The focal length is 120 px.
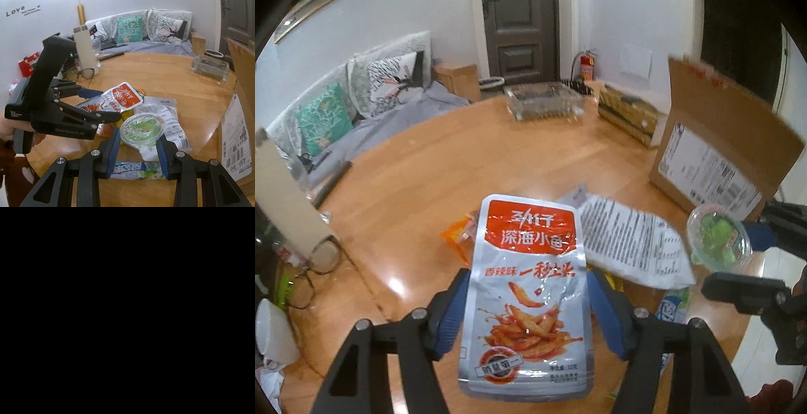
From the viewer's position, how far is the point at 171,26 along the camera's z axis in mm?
1173

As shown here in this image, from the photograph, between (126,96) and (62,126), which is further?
(126,96)

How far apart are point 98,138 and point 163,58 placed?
0.482 m

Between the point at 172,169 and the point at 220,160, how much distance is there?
14.4 centimetres

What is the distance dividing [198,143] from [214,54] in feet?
5.383

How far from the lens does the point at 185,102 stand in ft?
0.891

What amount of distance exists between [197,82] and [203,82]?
2.3 centimetres

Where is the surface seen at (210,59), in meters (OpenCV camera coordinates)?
(0.374, -0.201, 0.410)

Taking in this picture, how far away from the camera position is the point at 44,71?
0.305ft

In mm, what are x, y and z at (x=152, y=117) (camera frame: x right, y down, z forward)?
(25, 14, 117)

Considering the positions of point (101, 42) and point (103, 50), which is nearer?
point (103, 50)

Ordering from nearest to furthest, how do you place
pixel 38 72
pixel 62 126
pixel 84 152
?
1. pixel 38 72
2. pixel 62 126
3. pixel 84 152

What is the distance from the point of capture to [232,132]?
0.114m

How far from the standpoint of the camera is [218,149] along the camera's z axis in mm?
152

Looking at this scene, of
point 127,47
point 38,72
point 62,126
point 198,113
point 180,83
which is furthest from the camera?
point 127,47

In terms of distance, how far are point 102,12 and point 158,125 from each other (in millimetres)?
2236

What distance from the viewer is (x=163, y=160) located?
7.9 centimetres

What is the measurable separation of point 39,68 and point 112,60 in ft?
1.736

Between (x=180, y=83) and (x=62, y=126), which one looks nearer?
(x=62, y=126)

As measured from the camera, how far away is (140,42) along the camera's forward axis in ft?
4.385

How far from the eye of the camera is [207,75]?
0.358m

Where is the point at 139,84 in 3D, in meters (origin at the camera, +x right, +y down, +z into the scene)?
(0.037, -0.059, 0.361)

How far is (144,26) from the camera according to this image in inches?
54.87
